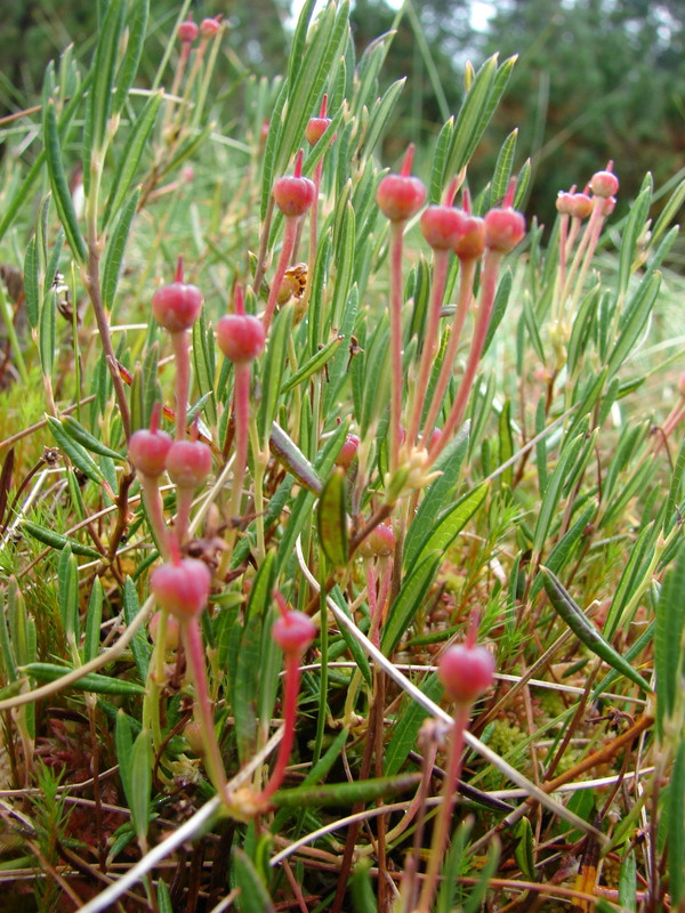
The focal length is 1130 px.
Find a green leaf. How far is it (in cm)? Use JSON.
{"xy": [62, 185], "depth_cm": 14.5}
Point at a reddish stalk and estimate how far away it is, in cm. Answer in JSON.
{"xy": [396, 342], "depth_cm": 11.7}
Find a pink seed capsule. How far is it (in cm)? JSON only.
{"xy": [401, 193], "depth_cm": 11.3}
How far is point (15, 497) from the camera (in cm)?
17.3
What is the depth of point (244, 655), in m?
0.12
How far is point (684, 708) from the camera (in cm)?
12.0
